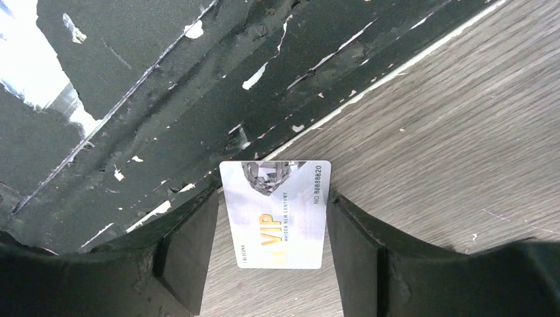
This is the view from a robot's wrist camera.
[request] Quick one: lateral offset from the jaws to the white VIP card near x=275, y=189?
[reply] right 0.2 cm
